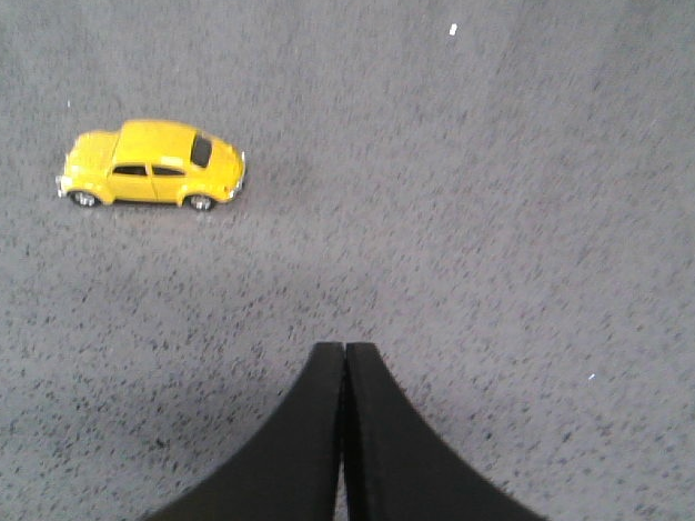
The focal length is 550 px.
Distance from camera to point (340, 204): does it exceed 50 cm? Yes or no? no
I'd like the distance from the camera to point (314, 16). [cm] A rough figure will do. Roughly 46 cm.
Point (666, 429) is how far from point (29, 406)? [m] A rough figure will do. About 0.31 m apart.
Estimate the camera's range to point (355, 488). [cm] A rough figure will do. 9 cm or so.
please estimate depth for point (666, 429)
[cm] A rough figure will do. I'd estimate 28 cm.
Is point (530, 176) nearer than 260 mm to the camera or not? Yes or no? no
